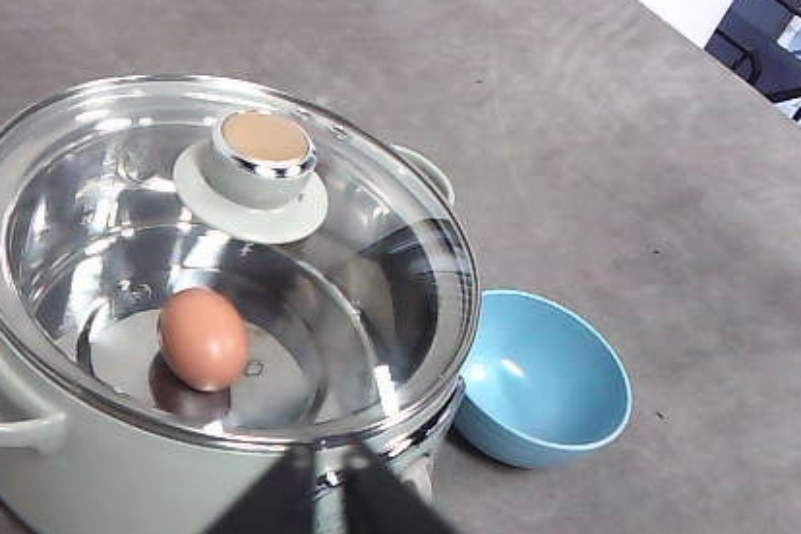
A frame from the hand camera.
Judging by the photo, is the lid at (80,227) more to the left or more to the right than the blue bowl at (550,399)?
left
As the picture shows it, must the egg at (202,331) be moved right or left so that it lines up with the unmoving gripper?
right
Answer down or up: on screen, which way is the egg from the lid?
down
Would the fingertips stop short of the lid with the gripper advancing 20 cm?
yes
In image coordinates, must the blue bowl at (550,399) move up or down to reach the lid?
up
